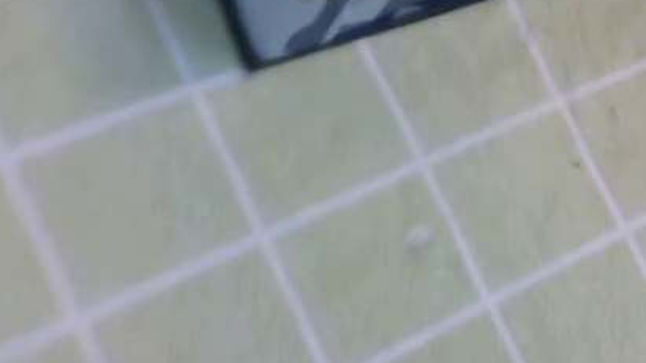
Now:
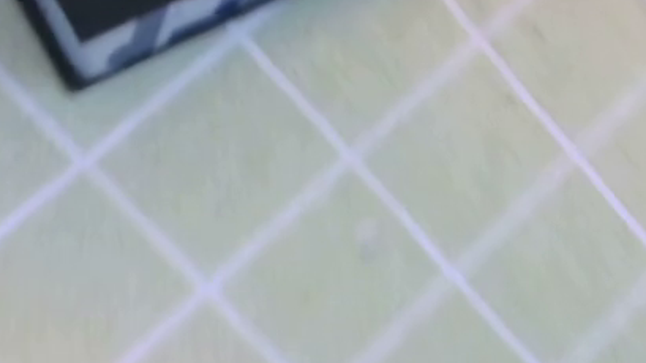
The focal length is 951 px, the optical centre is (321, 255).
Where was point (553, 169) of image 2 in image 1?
[603, 237]
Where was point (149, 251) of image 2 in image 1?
[217, 188]
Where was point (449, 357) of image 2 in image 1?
out of view
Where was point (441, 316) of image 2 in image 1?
[469, 336]
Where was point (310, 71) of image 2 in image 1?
[405, 81]
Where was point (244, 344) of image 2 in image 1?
[279, 301]
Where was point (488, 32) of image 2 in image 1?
[570, 99]
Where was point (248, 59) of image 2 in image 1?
[353, 53]
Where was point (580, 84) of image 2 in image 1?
[642, 170]
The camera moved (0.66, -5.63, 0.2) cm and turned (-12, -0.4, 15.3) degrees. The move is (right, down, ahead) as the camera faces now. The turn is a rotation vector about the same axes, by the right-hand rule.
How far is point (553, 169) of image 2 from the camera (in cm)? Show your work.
Same point in image 1: (603, 237)
Lens distortion: small
With the camera's turn undone = (603, 237) rotated by (12, 0.4, -15.3) degrees = (578, -43)
Parallax in y = -43 - 169 = -212 px
Pixels from centre = -43 - 255 = -298 px
Depth = (focal length × move down - pixels from centre × move ahead) / parallax = (951 × (-5.63) - (-298) × 0.2) / (-212) = (-5354.13 - (-59.6)) / (-212) = -5294.53 / (-212) = 25.0 cm
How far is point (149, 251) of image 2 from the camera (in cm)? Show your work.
Same point in image 1: (217, 188)
Lens distortion: small
With the camera's turn undone = (217, 188) rotated by (12, 0.4, -15.3) degrees = (179, 15)
Parallax in y = 15 - 251 = -236 px
Pixels from centre = 15 - 255 = -240 px
Depth = (focal length × move down - pixels from centre × move ahead) / parallax = (951 × (-5.63) - (-240) × 0.2) / (-236) = (-5354.13 - (-48)) / (-236) = -5306.13 / (-236) = 22.5 cm
